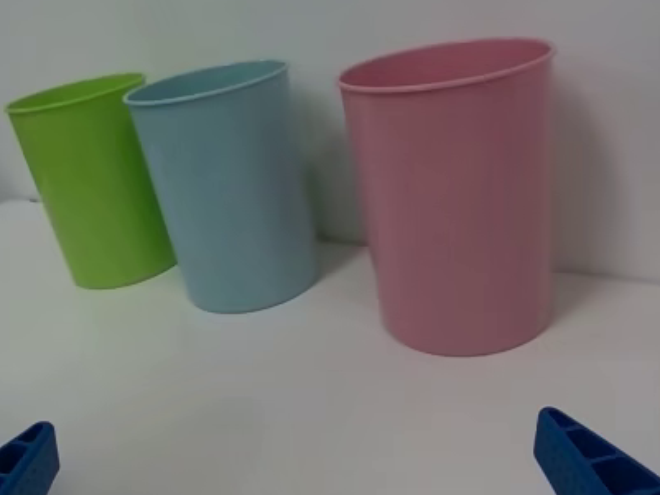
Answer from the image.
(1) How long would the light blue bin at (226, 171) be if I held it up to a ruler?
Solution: close to 265 millimetres
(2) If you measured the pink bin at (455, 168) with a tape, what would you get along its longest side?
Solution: 266 millimetres, roughly.
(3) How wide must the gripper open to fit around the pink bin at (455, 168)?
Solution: 140 millimetres or so.
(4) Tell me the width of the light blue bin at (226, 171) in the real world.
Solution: About 142 millimetres across.
